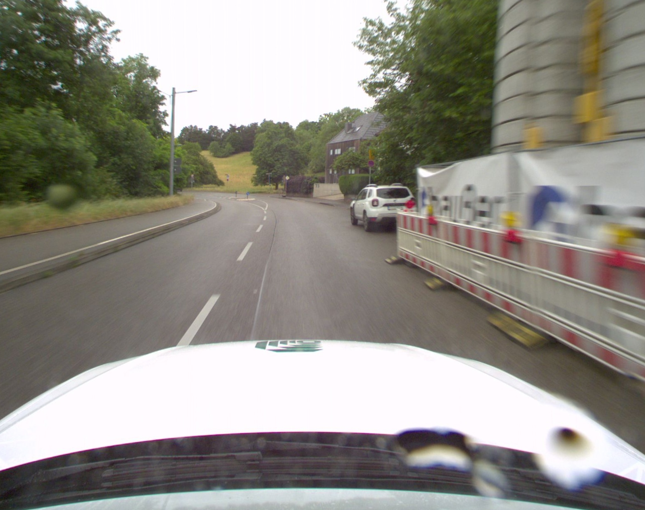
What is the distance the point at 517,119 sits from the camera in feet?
15.9

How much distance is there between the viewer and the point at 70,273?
23.8ft

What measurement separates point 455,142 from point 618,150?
11.4m

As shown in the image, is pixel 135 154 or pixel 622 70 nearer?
pixel 622 70

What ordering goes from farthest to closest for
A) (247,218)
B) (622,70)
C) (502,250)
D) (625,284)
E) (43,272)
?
(247,218), (43,272), (502,250), (622,70), (625,284)

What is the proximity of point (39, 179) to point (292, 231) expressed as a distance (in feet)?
39.4

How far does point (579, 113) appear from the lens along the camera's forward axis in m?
4.46

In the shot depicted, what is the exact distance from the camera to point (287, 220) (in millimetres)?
19573

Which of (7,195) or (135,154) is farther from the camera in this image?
(135,154)

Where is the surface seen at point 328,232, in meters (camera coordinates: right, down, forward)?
(0.14, -0.80, 13.97)

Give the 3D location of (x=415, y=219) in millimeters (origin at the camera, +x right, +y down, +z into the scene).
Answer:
(1644, -669, 7485)

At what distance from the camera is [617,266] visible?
130 inches

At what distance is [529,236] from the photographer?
434cm

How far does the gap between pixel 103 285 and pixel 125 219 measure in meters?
11.6

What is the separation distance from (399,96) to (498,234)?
14683 mm

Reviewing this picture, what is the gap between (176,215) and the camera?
19945 millimetres

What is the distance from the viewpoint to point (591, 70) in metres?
4.34

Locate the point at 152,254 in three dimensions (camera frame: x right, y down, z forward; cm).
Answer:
(-420, -2, 962)

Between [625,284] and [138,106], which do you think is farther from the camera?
[138,106]

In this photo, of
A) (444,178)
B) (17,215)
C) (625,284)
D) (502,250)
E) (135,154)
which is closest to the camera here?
(625,284)

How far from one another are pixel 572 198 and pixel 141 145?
88.2ft

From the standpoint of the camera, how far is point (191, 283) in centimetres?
663

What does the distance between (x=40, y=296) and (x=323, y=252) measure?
585 centimetres
